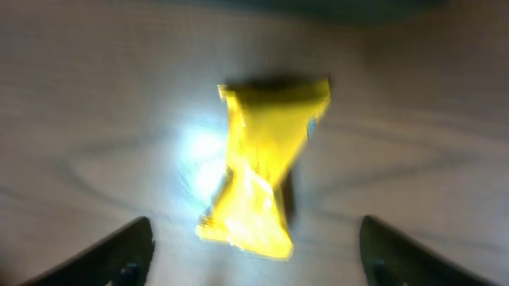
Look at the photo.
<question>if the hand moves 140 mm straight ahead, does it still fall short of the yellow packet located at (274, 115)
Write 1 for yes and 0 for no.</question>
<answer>0</answer>
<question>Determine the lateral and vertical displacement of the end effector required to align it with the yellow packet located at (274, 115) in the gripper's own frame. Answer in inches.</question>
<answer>0.5 in right; 1.0 in up</answer>
